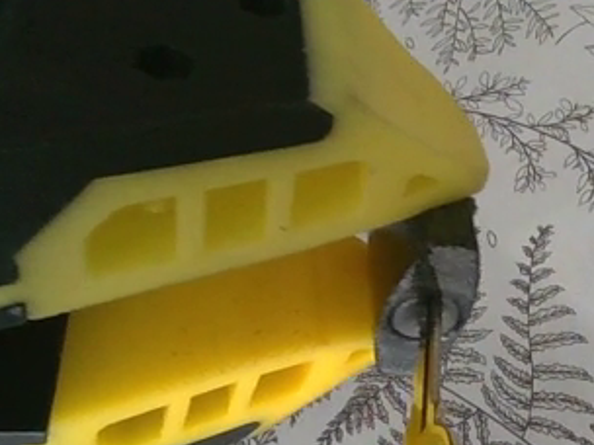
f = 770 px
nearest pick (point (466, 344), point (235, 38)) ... Point (235, 38).
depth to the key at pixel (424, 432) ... 3.5 inches.
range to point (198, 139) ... 3.0 inches.
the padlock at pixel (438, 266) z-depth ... 4.1 inches.
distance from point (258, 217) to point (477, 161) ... 1.3 inches.
